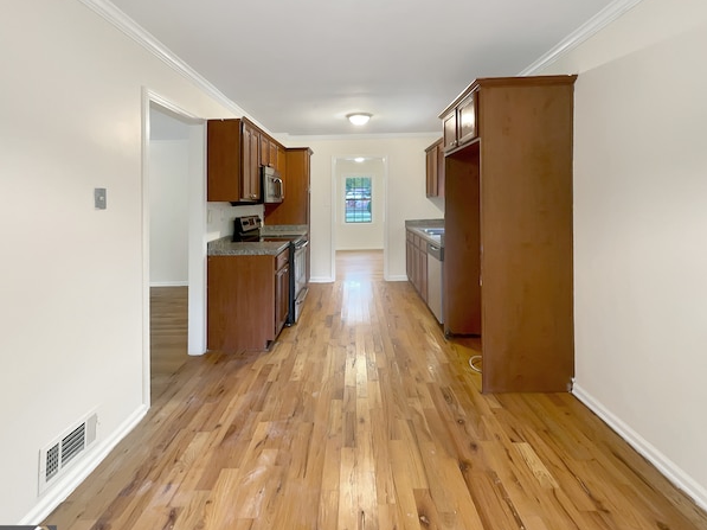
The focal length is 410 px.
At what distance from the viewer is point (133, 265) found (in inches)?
95.5

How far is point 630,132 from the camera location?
2169 mm

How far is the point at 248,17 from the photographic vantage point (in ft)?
7.85

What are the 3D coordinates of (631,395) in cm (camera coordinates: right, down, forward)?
(152, 71, 222)

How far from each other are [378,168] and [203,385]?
9.75 m

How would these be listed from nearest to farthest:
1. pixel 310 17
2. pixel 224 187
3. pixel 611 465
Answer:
pixel 611 465 → pixel 310 17 → pixel 224 187

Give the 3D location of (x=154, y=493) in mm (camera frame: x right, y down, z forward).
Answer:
(-893, 1026, 1805)

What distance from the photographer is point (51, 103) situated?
174cm

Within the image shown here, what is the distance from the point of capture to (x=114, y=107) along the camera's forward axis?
7.21 feet

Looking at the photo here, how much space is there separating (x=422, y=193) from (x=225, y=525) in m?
5.84

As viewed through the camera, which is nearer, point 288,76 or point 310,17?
point 310,17

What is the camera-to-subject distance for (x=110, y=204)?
7.16 ft

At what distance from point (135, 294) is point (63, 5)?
149 centimetres

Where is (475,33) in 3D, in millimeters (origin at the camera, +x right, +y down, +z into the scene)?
(797, -1509, 2676)

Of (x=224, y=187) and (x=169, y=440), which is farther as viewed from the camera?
(x=224, y=187)

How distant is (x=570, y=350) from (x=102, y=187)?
306 centimetres

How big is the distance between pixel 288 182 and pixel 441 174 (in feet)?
7.17

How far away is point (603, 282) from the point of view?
246 centimetres

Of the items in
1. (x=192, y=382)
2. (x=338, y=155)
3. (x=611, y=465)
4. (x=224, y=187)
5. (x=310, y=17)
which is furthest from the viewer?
(x=338, y=155)

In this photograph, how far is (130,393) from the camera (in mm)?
2420

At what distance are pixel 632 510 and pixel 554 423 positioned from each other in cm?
73

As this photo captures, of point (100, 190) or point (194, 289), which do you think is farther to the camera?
point (194, 289)

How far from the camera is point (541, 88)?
8.88 feet
